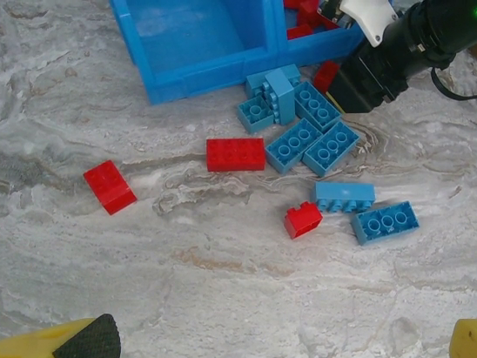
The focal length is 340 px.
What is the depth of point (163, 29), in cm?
44.8
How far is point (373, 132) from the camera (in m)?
0.426
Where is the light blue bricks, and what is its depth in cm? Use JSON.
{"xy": [309, 139], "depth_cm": 39.8}
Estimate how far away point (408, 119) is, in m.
0.439
